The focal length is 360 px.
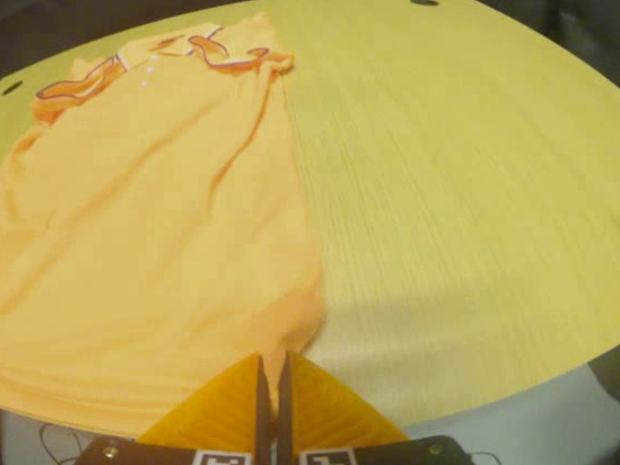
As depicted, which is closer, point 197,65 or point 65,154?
point 65,154

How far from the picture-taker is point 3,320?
16.7cm

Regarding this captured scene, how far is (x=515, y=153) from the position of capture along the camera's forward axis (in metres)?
0.24

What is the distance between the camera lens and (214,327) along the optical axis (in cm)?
17.4

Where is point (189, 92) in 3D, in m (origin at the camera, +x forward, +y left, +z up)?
(0.311, 0.118, 0.159)

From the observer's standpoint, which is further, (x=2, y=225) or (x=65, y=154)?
(x=65, y=154)

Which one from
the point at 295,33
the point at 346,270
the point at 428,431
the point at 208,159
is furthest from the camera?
the point at 295,33

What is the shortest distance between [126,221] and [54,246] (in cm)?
6.4

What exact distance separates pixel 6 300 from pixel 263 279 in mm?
192

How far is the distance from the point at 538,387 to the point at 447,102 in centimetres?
26.2

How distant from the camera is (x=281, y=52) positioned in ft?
1.02

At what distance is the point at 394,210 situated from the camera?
0.21 m

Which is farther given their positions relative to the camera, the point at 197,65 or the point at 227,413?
the point at 197,65

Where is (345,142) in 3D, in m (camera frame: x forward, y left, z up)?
(0.253, -0.028, 0.076)

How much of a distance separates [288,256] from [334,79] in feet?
0.72

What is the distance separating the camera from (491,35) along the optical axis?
14.67 inches

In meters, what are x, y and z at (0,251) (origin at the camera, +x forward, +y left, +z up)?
(0.203, 0.250, -0.024)

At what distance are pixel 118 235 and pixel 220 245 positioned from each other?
0.08 meters

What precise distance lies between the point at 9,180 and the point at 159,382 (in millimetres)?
285

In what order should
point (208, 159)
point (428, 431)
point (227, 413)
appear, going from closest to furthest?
point (227, 413) → point (428, 431) → point (208, 159)

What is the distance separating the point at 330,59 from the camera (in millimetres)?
338

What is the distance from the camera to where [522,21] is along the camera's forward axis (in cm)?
54.0

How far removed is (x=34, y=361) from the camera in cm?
15.2
